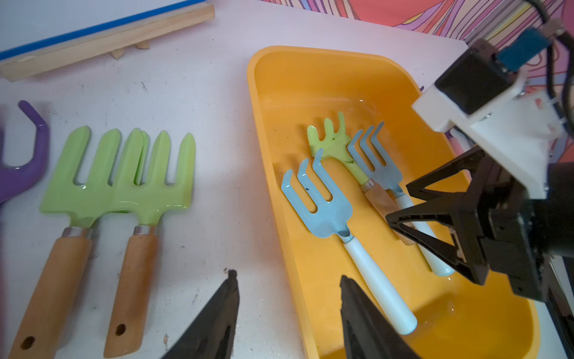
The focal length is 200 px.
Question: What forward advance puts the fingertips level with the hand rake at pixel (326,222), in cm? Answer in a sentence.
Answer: Counting only the direction the gripper points, the hand rake at pixel (326,222) is ahead of the jaw tips by 13.0 centimeters.

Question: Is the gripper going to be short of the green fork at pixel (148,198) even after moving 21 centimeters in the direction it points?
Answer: No

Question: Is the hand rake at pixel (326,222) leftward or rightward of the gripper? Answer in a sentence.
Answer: Relative to my fingers, the hand rake at pixel (326,222) is on my right.

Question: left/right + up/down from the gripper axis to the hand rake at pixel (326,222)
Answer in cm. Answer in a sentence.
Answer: The sideways and vertical offset from the gripper's axis to the hand rake at pixel (326,222) is 4.6 centimeters right and 6.7 centimeters down.

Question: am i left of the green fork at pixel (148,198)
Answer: No

